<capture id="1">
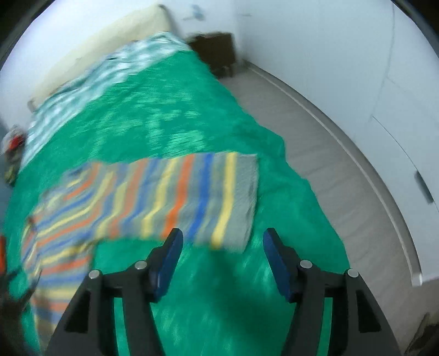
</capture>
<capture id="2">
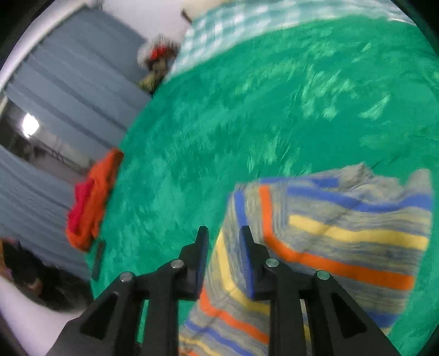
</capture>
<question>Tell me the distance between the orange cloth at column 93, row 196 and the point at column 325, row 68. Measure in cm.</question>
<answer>86.9 centimetres</answer>
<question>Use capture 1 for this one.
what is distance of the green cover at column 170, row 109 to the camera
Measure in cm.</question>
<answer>31.4 centimetres</answer>
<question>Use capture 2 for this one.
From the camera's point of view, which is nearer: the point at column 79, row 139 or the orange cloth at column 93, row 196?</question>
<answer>the orange cloth at column 93, row 196</answer>
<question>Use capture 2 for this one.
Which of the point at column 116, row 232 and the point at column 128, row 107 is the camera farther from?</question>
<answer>the point at column 128, row 107</answer>
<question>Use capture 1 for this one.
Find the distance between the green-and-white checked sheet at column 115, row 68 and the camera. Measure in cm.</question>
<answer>81.2 centimetres</answer>
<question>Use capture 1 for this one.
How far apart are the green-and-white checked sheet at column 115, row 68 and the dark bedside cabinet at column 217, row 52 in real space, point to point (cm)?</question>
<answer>86.0 centimetres</answer>
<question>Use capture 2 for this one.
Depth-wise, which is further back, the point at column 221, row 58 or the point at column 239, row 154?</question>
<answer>the point at column 221, row 58</answer>
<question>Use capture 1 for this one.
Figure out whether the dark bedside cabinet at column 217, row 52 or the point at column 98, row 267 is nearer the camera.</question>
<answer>the point at column 98, row 267</answer>
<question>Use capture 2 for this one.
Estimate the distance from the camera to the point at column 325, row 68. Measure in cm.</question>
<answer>18.4 centimetres</answer>
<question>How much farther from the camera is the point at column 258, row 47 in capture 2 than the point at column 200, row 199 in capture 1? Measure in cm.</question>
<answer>20.9 centimetres</answer>
